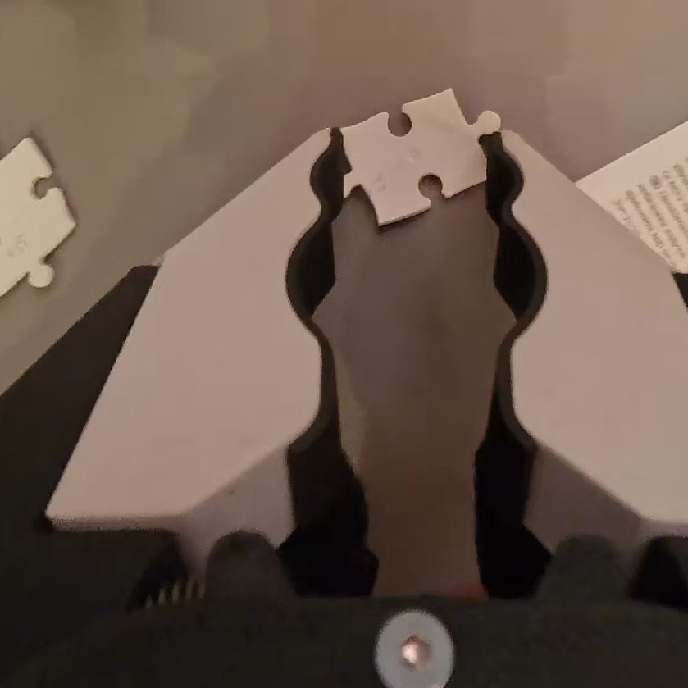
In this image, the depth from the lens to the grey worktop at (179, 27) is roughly 0.160m.
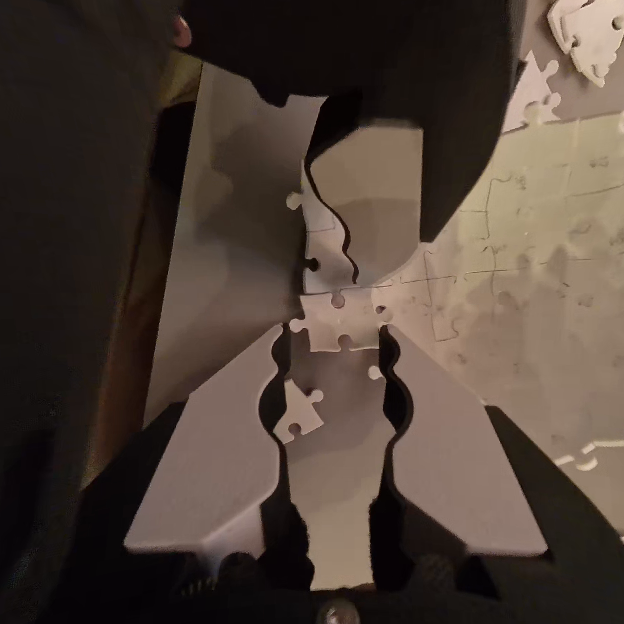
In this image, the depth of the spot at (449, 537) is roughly 0.058m.
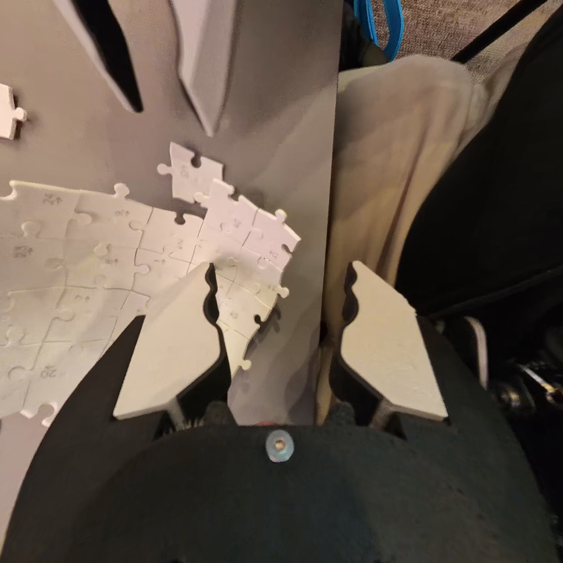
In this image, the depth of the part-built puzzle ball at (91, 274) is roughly 0.113m.
